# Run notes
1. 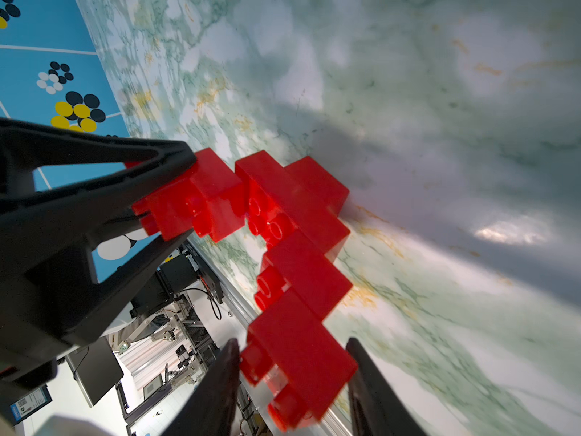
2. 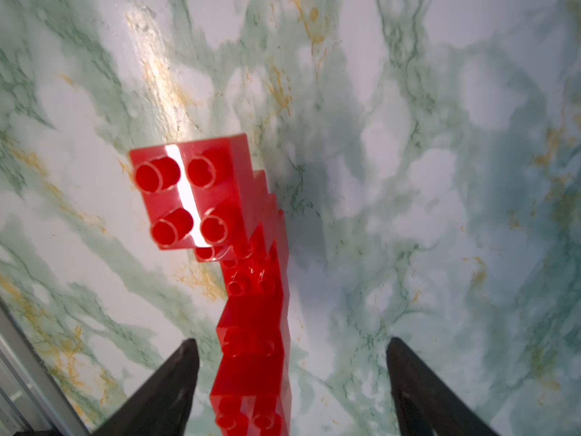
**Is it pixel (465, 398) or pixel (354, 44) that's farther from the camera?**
Pixel (465, 398).

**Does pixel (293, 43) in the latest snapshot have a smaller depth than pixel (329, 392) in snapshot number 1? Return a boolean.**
False

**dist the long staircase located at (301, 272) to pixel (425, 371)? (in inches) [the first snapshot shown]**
4.1 inches.

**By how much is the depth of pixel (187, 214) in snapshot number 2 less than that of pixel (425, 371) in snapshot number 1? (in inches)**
2.4 inches.

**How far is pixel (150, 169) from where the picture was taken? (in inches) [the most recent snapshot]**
2.7 inches.

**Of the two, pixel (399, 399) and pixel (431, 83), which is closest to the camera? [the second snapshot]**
Pixel (399, 399).

